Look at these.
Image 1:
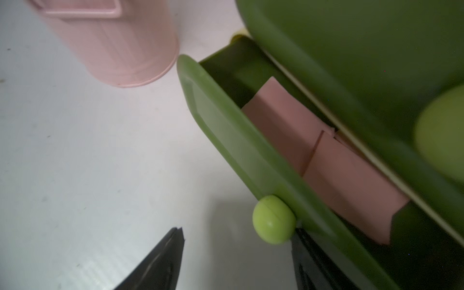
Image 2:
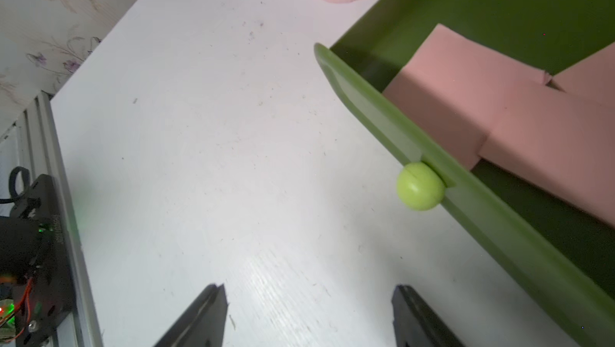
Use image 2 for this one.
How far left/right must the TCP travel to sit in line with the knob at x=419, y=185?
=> 57 mm right.
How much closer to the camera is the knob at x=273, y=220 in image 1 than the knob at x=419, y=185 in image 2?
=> 48 mm.
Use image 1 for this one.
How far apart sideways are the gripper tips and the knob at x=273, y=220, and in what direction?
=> 19 mm right.
